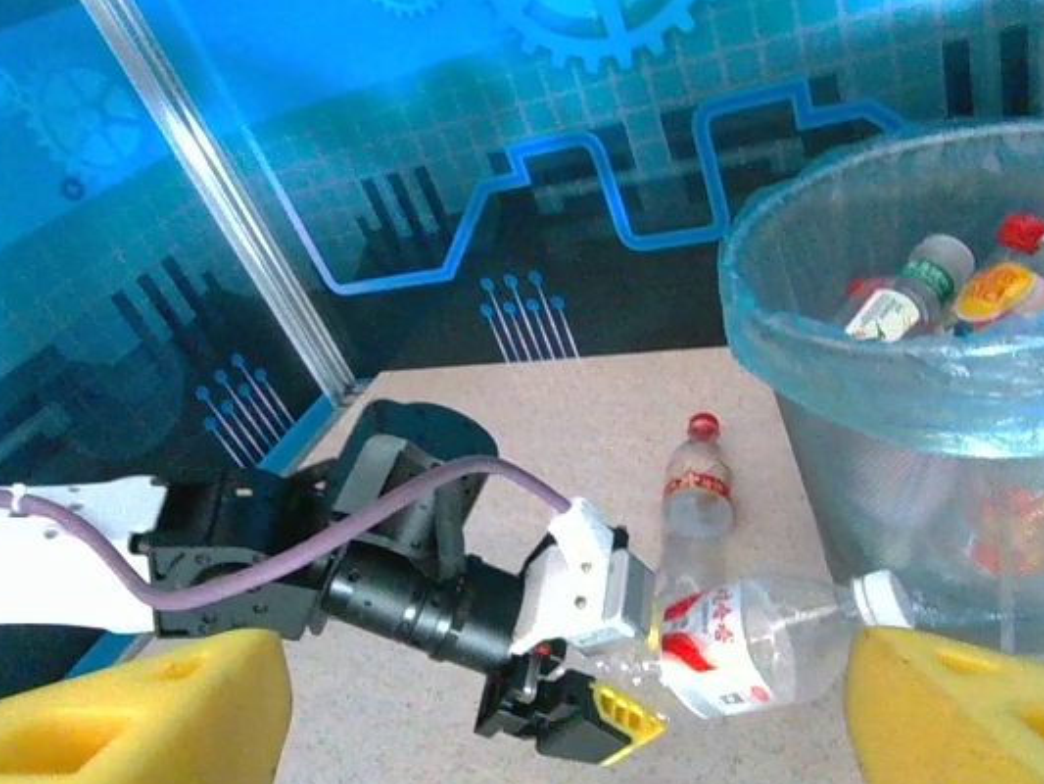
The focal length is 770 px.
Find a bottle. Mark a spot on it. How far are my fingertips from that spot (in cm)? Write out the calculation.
Where the fingertips would meet: at (564, 665), depth ≈ 9.3 cm
Bottle: at (753, 645), depth ≈ 38.7 cm
Ahead = object depth - fingertip depth = 38.7 - 9.3 = 29.4 cm
Right of the fingertips ≈ 10.0 cm
Down from the fingertips ≈ 10.0 cm
Total distance = √(ahead² + right² + down²) = √(29.4² + 10.0² + 10.0²) = 32.6 cm
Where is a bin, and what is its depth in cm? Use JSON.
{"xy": [988, 465], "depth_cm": 40.0}
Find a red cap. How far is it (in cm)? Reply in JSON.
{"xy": [1023, 230], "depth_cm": 51.0}
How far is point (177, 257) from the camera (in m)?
1.011
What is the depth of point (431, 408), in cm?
40.5
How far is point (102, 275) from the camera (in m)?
0.926
